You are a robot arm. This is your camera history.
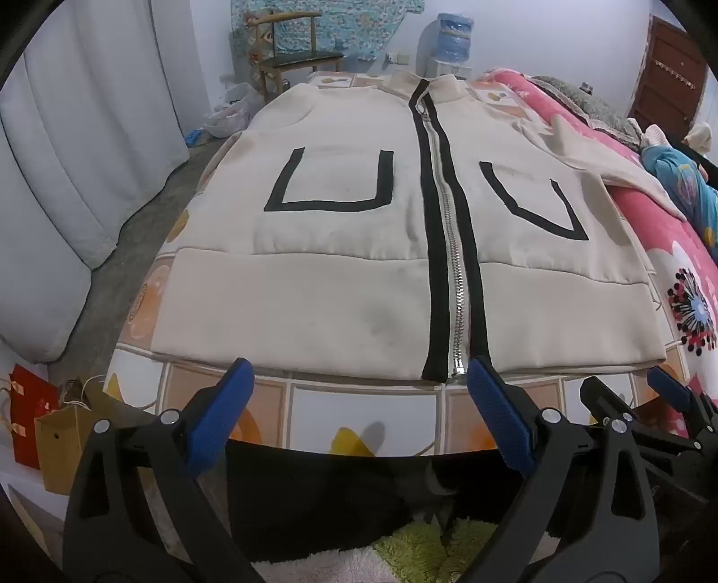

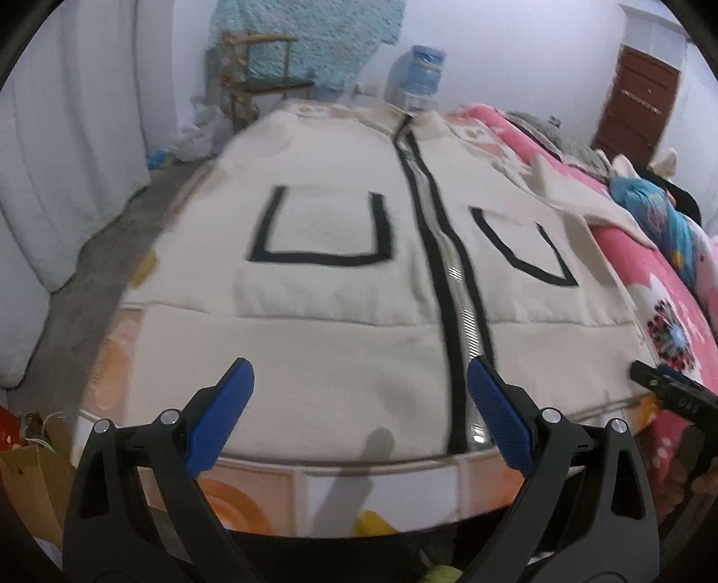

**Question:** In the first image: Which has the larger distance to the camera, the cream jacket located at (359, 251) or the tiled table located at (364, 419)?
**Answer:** the cream jacket

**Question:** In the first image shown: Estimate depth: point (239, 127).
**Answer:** 52.5 in

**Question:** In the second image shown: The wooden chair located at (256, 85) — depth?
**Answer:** 44.4 in

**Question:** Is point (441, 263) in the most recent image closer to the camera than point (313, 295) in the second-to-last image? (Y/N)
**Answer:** N

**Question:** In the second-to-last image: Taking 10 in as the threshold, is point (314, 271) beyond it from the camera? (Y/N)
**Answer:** N

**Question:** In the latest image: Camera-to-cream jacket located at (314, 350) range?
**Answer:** 6.4 in

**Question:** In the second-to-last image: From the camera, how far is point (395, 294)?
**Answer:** 7.4 in

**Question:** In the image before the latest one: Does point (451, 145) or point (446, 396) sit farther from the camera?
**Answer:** point (451, 145)

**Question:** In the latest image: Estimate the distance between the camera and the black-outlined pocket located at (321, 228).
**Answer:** 9.3 in

